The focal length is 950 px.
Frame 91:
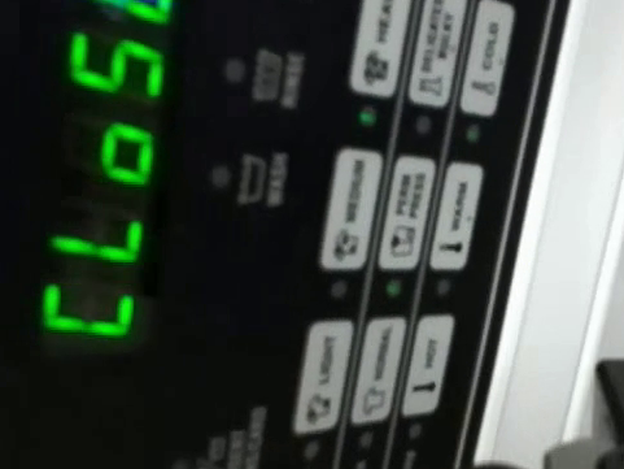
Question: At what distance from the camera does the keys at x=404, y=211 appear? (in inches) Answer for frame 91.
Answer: 8 inches.

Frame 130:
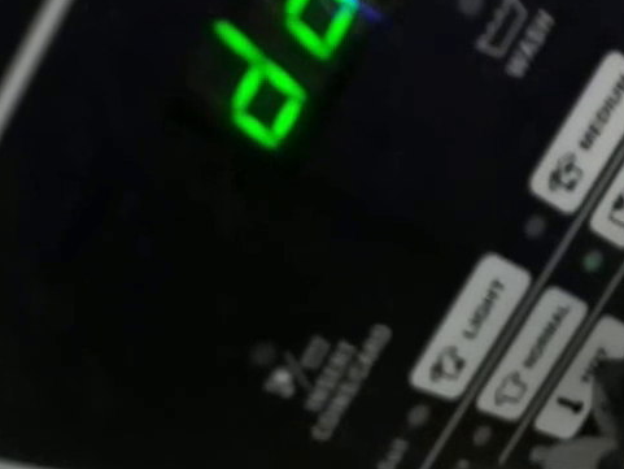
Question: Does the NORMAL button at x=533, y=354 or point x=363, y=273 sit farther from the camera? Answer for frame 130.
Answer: The NORMAL button at x=533, y=354.

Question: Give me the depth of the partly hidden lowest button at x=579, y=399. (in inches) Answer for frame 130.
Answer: 6 inches.

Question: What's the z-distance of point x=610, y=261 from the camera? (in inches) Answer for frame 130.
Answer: 6 inches.

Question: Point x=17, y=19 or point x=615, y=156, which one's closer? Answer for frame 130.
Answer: Point x=17, y=19.

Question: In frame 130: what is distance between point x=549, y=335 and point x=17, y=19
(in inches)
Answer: 4 inches.

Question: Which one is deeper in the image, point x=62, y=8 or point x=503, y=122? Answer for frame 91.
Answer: Point x=503, y=122.

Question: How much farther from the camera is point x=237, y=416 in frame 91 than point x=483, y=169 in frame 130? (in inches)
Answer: 2 inches.

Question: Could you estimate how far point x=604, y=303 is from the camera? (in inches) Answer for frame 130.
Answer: 6 inches.

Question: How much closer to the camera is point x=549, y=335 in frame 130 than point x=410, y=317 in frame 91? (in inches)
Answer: 2 inches.

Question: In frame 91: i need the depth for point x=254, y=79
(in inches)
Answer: 7 inches.

